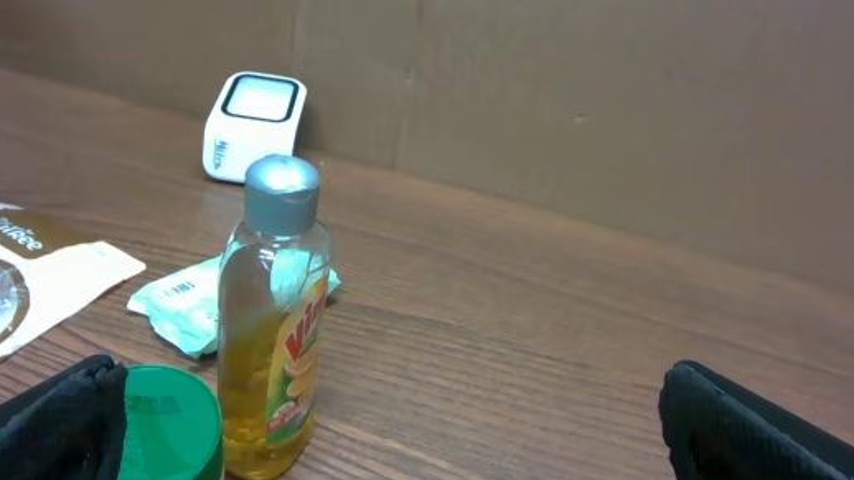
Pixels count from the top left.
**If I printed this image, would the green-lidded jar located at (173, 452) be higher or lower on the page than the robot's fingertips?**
lower

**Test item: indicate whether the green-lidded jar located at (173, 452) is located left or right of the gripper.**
left

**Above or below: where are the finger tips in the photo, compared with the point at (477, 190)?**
below

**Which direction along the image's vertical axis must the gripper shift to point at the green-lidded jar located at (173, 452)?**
down

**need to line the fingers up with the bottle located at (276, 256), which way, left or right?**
left

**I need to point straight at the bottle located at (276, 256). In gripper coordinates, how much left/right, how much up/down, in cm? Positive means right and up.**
-5.5, -4.8

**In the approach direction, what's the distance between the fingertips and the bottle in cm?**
12.0

